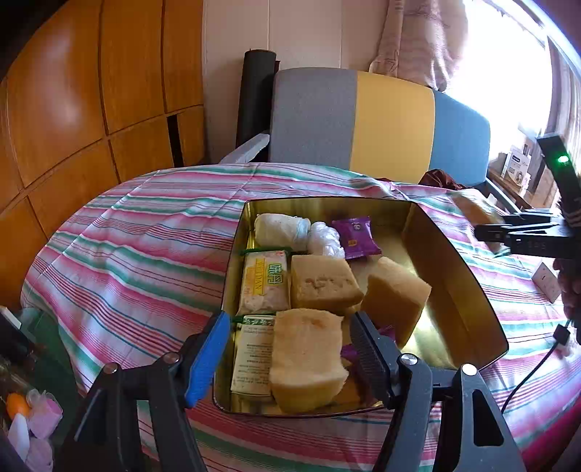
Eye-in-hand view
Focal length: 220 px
**How far away does the surface at (301, 325) sit from the point where this was shot (inches)?**
Roughly 6.7 inches

**Which is the closer of the two, the surface at (467, 195) or the surface at (426, 136)?**
The surface at (467, 195)

**I need to know which of the surface at (463, 327) and the surface at (277, 109) is farther from the camera.**
The surface at (277, 109)

**The surface at (170, 104) — depth (inches)?**
Roughly 31.8 inches

**How far away from the viewer does the surface at (239, 76) sit (inches)?**
Roughly 38.0 inches

**If you stretched a string from the surface at (170, 104) straight to the surface at (426, 136), how long would it be (inches)?**
Roughly 48.3 inches

**Based on this photo, what's the distance between the surface at (239, 76) and the surface at (467, 195) (inches)?**
Roughly 52.3 inches

